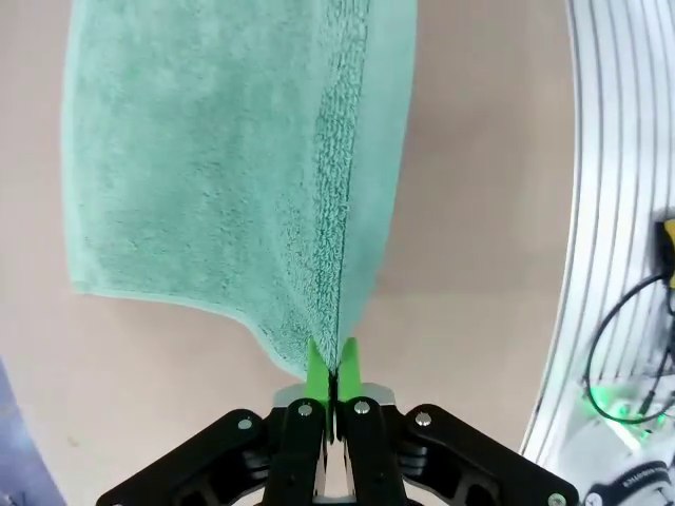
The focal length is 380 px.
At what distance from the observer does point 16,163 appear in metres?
0.271

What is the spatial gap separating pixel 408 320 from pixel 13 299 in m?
0.408

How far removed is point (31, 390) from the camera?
34.3cm

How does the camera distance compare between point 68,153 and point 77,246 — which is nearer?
point 68,153

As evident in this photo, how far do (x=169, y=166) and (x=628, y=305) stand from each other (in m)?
0.521

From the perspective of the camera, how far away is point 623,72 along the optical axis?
31.4 cm

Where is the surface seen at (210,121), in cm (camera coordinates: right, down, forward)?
(-8.8, -9.7, 24.7)

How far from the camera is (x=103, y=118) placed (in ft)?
0.830

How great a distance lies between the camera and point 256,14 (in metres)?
0.225

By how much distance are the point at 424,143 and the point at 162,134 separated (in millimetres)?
187

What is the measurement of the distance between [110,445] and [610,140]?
659mm

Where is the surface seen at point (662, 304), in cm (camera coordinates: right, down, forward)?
(43.6, 6.0, 37.4)

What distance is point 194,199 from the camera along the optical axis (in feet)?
0.861

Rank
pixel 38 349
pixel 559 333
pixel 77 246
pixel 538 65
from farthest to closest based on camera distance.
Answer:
pixel 559 333
pixel 38 349
pixel 77 246
pixel 538 65

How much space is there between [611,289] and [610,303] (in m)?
0.018

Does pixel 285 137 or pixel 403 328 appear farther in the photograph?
pixel 403 328

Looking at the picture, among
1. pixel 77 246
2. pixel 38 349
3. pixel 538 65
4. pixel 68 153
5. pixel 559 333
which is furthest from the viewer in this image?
pixel 559 333

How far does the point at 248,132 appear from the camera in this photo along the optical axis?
0.247 m

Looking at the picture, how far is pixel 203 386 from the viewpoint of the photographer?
0.304m

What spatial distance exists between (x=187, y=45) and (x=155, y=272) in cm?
17.6

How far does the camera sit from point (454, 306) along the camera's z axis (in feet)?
0.866

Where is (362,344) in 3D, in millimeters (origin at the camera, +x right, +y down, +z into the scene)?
(19, 63, 278)
